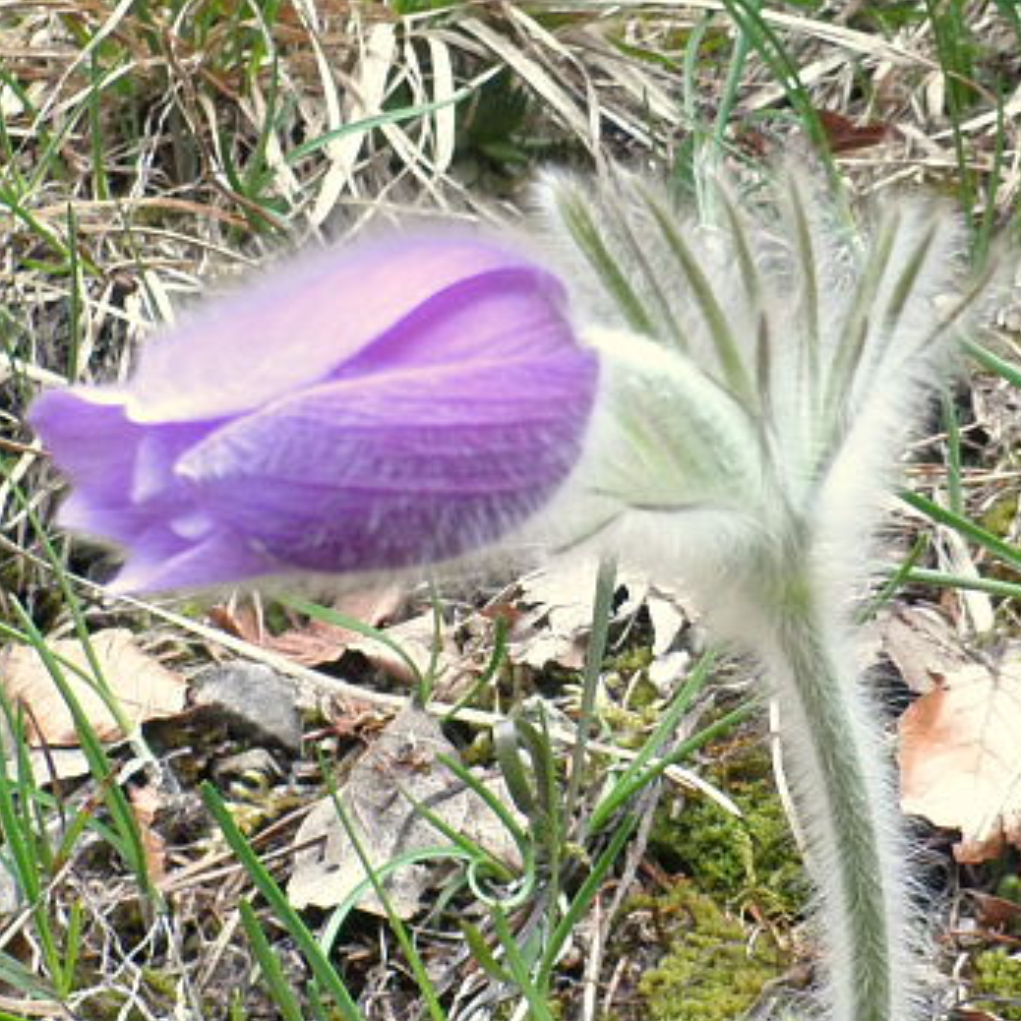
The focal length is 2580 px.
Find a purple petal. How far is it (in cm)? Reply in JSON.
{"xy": [334, 420], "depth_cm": 20.6}
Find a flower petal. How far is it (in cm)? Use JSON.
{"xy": [302, 320], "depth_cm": 21.7}
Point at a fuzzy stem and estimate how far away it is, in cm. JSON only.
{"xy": [848, 945], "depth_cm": 23.6}
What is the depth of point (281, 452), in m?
0.20
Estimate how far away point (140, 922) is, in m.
0.33
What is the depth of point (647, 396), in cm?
22.0
